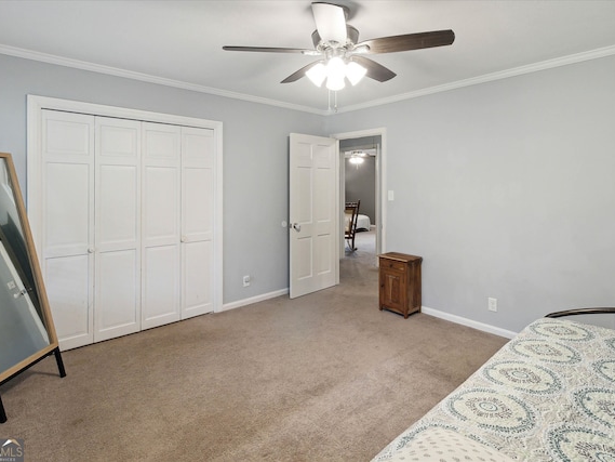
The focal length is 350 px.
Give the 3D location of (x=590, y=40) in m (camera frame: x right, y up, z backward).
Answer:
(2.03, 1.36, -2.58)

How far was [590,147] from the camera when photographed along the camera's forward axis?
2.85 m

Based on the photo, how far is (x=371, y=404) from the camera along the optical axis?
228cm

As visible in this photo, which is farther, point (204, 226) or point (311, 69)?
point (204, 226)

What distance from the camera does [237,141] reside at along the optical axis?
4015 mm

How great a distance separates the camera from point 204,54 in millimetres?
2792

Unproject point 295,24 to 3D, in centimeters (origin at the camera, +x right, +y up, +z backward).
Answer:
(-8, 134, -228)

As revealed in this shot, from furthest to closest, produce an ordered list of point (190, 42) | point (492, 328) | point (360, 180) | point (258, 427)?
1. point (360, 180)
2. point (492, 328)
3. point (190, 42)
4. point (258, 427)

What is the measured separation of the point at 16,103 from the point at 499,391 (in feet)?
11.9

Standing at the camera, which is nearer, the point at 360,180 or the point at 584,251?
the point at 584,251

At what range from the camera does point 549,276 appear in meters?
3.10

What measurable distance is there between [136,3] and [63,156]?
59.5 inches

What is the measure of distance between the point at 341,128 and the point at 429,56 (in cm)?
198

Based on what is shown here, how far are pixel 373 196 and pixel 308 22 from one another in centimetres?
1027

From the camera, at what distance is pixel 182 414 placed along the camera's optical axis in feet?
7.08

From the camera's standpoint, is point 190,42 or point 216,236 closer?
point 190,42

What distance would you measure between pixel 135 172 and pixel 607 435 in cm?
355

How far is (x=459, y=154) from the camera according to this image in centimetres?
361

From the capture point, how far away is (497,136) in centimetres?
333

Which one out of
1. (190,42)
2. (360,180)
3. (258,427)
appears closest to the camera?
(258,427)

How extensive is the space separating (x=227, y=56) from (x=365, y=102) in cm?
204

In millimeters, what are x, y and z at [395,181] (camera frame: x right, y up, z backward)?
(1021, 583, -4159)

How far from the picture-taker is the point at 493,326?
3.46 meters
